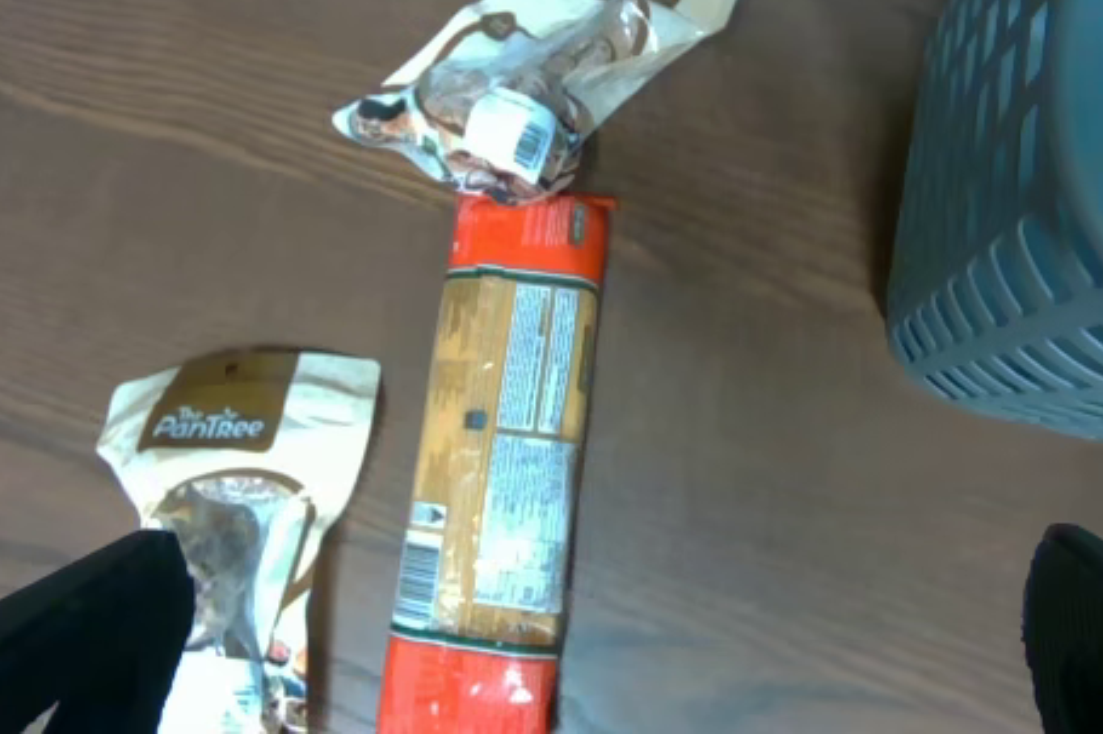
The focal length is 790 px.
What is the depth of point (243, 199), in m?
0.469
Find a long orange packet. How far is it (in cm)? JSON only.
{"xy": [488, 538], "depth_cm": 37.9}
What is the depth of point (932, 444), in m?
0.412
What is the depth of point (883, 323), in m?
0.430
